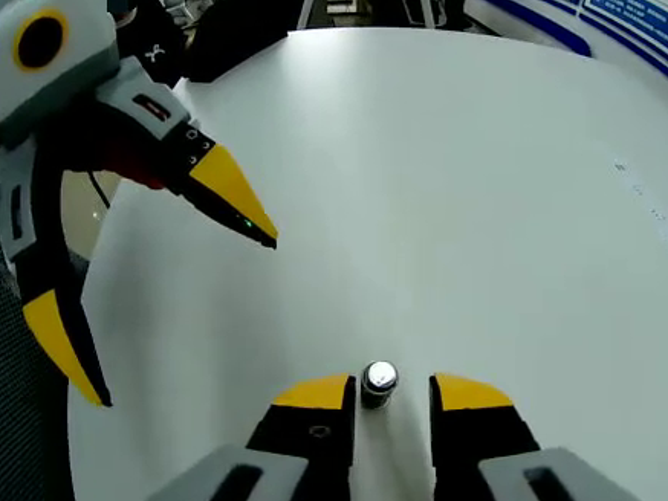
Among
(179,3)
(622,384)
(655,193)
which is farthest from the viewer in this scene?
(179,3)

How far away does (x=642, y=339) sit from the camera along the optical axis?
0.160 metres

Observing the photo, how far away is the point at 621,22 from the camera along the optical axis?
109.1cm

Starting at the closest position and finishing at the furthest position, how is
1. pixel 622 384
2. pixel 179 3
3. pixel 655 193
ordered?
pixel 622 384 → pixel 655 193 → pixel 179 3

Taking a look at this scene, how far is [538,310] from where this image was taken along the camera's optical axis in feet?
0.622

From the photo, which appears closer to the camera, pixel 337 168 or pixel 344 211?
pixel 344 211

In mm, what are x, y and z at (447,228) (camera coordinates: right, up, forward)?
(86, 17, 236)

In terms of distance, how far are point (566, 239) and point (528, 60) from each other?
0.483 meters

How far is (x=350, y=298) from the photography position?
0.680ft

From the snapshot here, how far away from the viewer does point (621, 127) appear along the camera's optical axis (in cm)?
34.1

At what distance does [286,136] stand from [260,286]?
16.9 cm

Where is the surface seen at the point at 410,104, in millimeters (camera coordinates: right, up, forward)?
(86, 172, 345)

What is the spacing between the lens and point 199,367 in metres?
0.183

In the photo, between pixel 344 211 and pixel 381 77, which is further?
pixel 381 77

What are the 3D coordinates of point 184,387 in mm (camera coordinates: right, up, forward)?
(-97, -86, 175)

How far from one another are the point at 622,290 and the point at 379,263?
0.209 metres

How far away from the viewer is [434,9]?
171.1 centimetres

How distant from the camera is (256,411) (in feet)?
0.549

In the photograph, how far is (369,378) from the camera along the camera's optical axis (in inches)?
4.89

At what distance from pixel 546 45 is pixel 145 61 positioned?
300.9cm

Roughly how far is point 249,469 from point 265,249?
0.597 ft

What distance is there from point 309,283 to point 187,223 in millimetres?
121

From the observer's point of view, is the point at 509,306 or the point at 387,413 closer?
the point at 387,413
